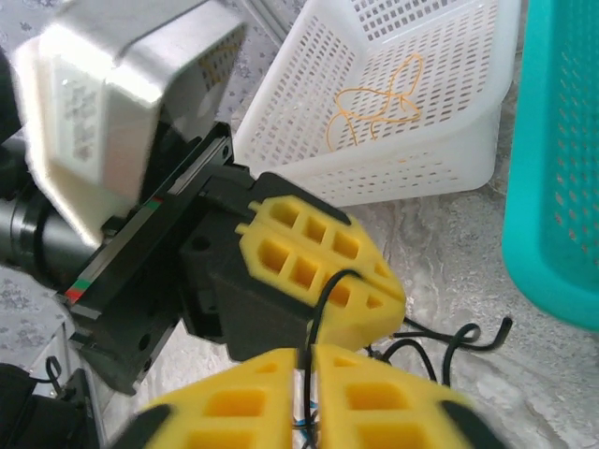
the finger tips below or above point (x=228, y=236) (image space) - Below.
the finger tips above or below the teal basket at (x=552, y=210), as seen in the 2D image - Below.
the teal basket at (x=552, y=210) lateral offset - Right by 105 mm.
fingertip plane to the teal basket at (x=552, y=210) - 70 mm.
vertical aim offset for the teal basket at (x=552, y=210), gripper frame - Up by 13 mm.
